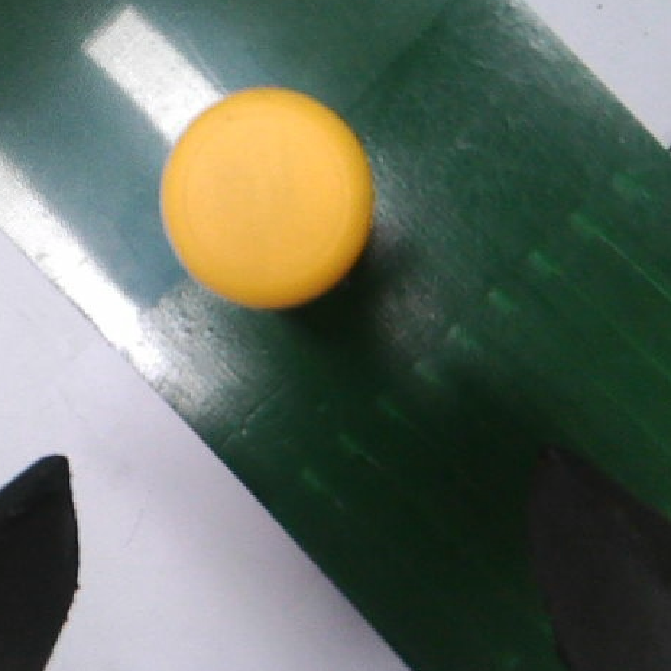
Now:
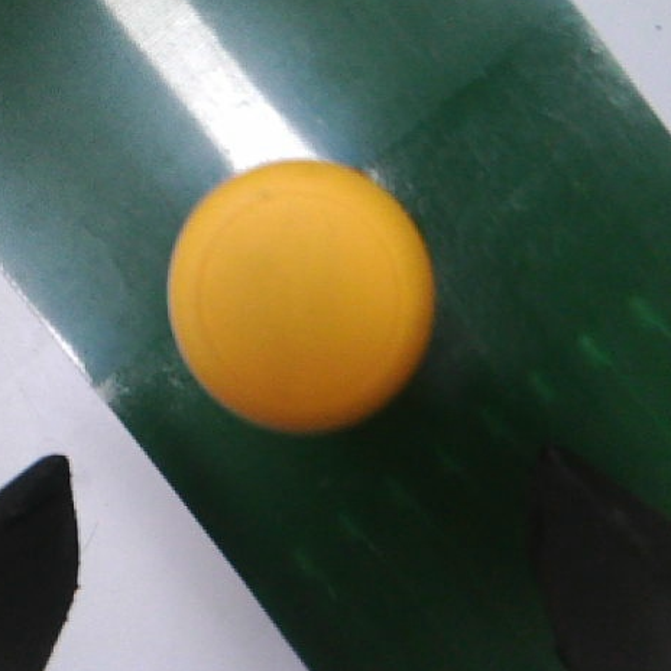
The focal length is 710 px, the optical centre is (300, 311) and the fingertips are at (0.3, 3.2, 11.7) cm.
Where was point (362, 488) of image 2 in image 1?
[358, 410]
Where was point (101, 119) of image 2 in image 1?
[99, 116]
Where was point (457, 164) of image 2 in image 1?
[407, 115]
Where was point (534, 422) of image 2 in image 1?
[500, 333]
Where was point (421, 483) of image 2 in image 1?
[409, 400]
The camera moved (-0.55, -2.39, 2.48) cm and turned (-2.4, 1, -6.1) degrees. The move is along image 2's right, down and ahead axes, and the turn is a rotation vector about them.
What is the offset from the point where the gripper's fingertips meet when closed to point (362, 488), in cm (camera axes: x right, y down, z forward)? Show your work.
Same point in image 1: (358, 410)
Lens distortion: small
Corrected for the turn = (358, 410) rotated by (2.4, -1, 6.1) degrees = (336, 385)
Disparity in y = 385 − 488 = -103 px
Pixels from centre = 385 − 311 = 74 px
Depth = (focal length × move down − pixels from centre × move ahead) ÷ disparity = (710 × (-2.39) − 74 × 2.48) ÷ (-103) = (-1696.9 − 183.52) ÷ (-103) = -1880.42 ÷ (-103) = 18.3 cm
Right of the camera = (x − centre x) × depth ÷ focal length = (362 − 300) × 18.3 ÷ 710 = 1.6 cm
Down from the camera = (y − centre y) × depth ÷ focal length = (488 − 311) × 18.3 ÷ 710 = 4.6 cm
From the fingertips = (right, down, depth) − fingertips = (1.6, 4.6, 18.3) − (0.3, 3.2, 11.7) = (1.3, 1.4, 6.6) cm
Would closing now pinch that exact spot? no
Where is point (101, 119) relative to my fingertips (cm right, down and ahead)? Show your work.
Same point in image 1: (99, 116)
Lens distortion: small
Corrected for the turn = (99, 116) rotated by (2.4, -1, 6.1) degrees = (107, 61)
Disparity in y = 61 − 119 = -58 px
Pixels from centre = 61 − 311 = -250 px
Depth = (focal length × move down − pixels from centre × move ahead) ÷ disparity = (710 × (-2.39) − (-250) × 2.48) ÷ (-58) = (-1696.9 − (-620)) ÷ (-58) = -1076.9 ÷ (-58) = 18.6 cm
Right of the camera = (x − centre x) × depth ÷ focal length = (101 − 300) × 18.6 ÷ 710 = -5.2 cm
Down from the camera = (y − centre y) × depth ÷ focal length = (119 − 311) × 18.6 ÷ 710 = -5.0 cm
From the fingertips = (right, down, depth) − fingertips = (-5.2, -5.0, 18.6) − (0.3, 3.2, 11.7) = (-5.5, -8.2, 6.9) cm
Would closing now pinch that exact spot? no
